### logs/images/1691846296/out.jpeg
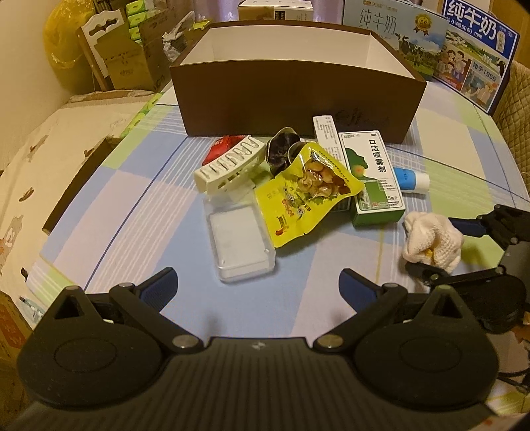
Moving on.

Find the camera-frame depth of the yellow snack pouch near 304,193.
The yellow snack pouch near 304,193 sits about 24.1 centimetres away.
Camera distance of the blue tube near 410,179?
Its depth is about 26.8 centimetres.
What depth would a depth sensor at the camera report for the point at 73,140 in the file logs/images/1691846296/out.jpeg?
I'd estimate 86.6 centimetres.
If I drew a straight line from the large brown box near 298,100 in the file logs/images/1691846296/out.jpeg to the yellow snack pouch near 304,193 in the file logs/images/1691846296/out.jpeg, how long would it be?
It comes to 13.7 centimetres.
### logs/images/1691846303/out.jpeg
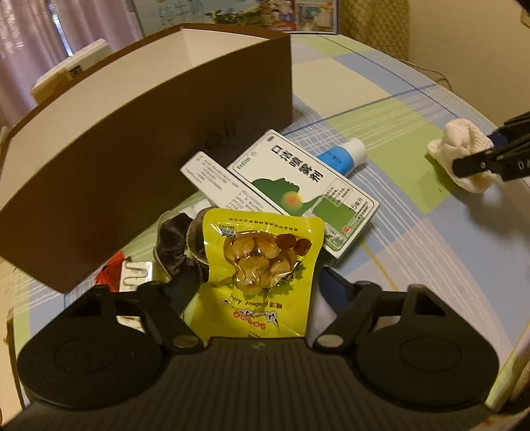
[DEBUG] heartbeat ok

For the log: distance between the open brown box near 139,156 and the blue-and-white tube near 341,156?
18.0 centimetres
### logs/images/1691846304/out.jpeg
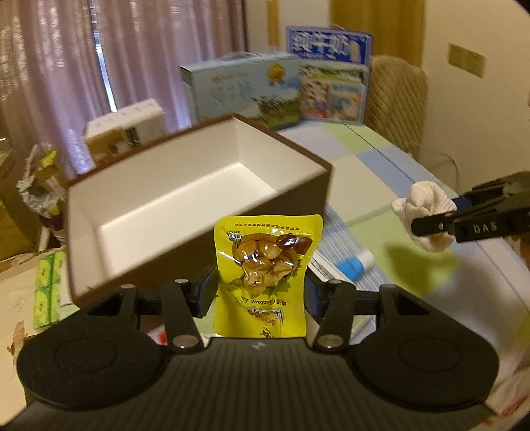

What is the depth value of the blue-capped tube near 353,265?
Somewhere near 30.4 centimetres.
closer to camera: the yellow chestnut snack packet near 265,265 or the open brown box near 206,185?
That would be the yellow chestnut snack packet.
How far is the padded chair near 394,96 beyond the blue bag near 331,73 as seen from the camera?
The padded chair near 394,96 sits 16.9 centimetres further back.
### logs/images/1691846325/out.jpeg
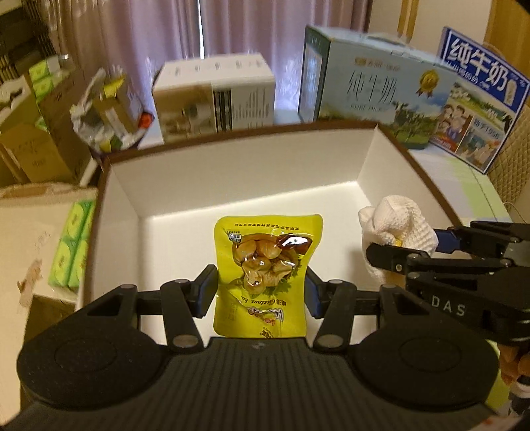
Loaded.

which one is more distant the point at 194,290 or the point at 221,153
The point at 221,153 lies farther out.
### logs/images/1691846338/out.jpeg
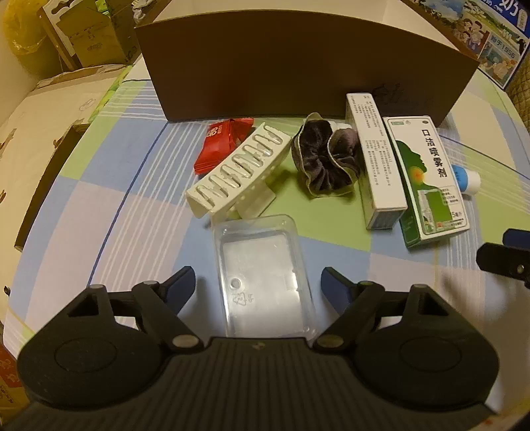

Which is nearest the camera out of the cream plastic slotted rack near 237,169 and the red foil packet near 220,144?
Pretty sure it's the cream plastic slotted rack.
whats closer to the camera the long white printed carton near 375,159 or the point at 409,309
I'd say the point at 409,309.
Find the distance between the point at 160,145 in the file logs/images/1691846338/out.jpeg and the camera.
The depth is 23.5 centimetres.
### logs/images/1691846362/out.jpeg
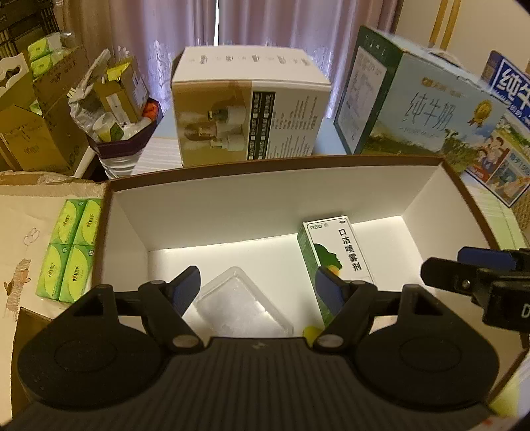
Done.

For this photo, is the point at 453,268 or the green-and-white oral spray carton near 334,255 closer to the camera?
The point at 453,268, by the look of it.
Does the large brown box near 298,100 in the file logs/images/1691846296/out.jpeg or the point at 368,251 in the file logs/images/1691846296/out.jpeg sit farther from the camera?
The large brown box near 298,100 in the file logs/images/1691846296/out.jpeg, it's more distant.
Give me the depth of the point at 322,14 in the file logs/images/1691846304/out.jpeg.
That's 58.4 centimetres.
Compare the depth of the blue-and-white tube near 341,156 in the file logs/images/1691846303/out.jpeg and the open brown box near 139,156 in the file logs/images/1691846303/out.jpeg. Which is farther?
The blue-and-white tube is deeper.
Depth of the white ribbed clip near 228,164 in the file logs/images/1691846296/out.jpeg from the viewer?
26.1 centimetres or so.
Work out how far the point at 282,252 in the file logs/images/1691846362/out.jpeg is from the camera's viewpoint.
Depth: 27.0 centimetres.
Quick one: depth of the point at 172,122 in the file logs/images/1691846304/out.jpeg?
Around 141.7 centimetres.
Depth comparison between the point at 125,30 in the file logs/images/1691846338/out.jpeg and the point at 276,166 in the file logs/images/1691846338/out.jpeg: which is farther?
The point at 125,30 in the file logs/images/1691846338/out.jpeg, by depth.
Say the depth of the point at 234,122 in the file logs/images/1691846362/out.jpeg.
28.0 centimetres from the camera.
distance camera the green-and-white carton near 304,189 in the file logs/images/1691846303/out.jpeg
It's 18.4 centimetres away.
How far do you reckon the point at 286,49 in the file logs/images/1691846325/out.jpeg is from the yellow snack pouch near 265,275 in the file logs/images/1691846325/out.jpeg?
Roughly 131.7 centimetres.
